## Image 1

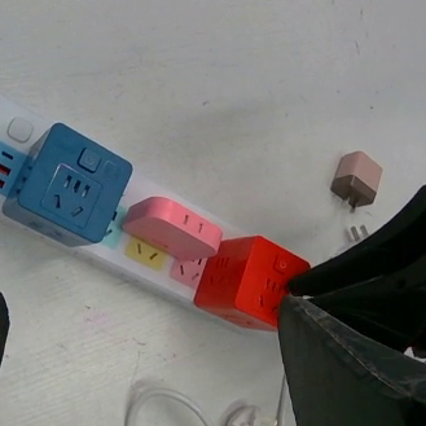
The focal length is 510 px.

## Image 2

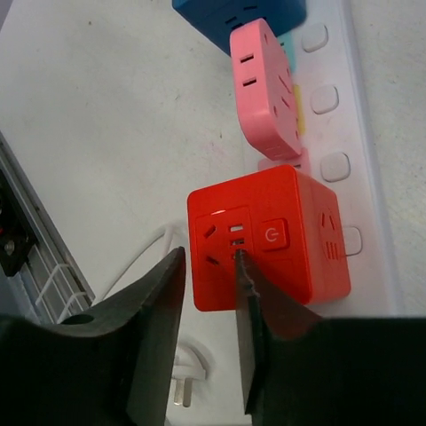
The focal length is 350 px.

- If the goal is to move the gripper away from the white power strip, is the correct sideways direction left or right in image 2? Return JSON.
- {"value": "left"}
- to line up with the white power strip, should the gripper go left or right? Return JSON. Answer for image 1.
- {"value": "left"}
